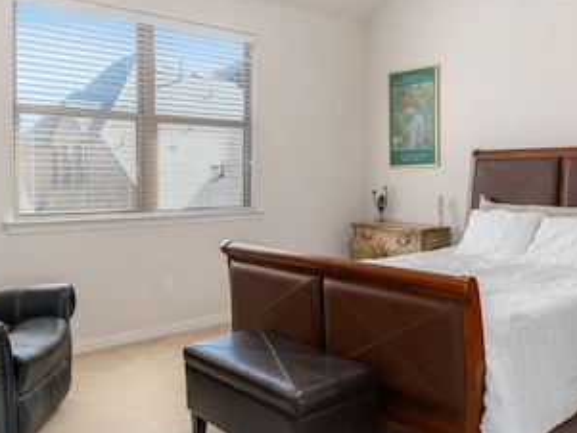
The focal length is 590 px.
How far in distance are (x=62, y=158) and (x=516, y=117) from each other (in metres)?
3.31

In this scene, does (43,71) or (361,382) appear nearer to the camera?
(361,382)

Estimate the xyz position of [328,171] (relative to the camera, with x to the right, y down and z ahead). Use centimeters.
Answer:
(39, -43, 548)

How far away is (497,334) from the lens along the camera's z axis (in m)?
2.09

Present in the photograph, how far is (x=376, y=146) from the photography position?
5.62m

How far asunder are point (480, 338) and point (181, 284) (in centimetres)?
310

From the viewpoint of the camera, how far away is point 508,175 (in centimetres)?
424

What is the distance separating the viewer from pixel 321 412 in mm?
2147

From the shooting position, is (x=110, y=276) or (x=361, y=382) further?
(x=110, y=276)

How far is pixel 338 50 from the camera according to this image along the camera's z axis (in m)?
5.48

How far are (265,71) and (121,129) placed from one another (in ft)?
4.28

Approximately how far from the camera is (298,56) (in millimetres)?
5231

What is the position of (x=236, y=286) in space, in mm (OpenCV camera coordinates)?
(-262, 372, 3273)

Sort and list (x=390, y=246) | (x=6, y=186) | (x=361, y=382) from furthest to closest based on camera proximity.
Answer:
(x=390, y=246) → (x=6, y=186) → (x=361, y=382)

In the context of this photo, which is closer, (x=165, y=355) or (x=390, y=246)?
(x=165, y=355)

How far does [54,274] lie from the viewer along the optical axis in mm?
4212

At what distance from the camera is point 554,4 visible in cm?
401

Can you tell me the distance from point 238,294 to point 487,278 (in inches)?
52.7

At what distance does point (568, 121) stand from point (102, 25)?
3.41 m

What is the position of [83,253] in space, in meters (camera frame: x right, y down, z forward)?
(-1.38, 0.25, 4.31)

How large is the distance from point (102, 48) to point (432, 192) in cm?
286

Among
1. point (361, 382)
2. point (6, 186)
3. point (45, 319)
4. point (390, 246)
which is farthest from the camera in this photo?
point (390, 246)

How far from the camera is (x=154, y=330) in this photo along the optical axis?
463cm
